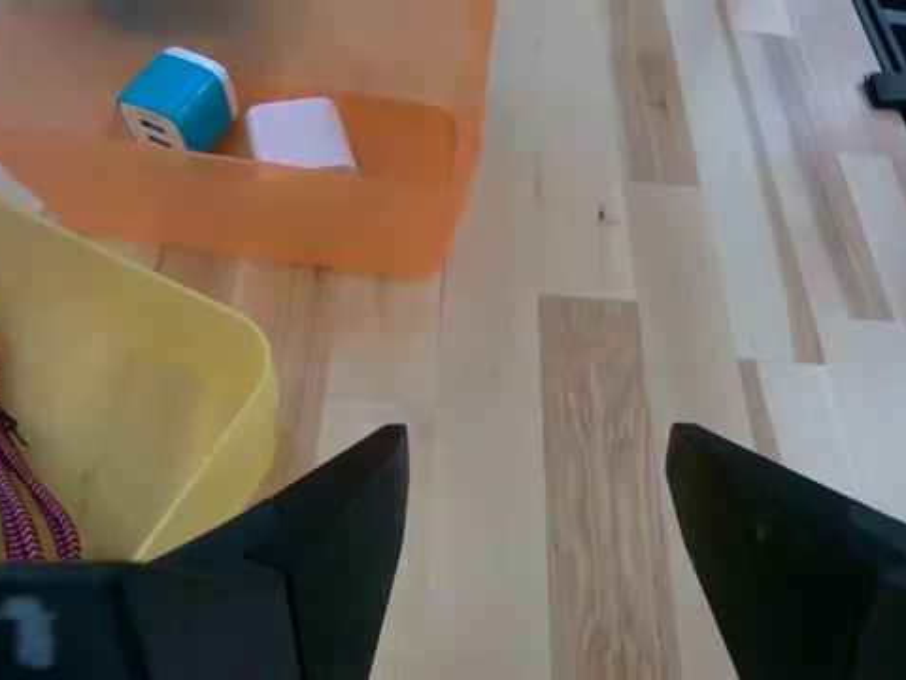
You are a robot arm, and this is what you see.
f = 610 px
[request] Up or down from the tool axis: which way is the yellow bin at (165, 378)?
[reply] Down.
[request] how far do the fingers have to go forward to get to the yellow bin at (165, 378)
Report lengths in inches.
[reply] ~4.7 inches.
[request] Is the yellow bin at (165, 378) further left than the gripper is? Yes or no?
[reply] Yes.
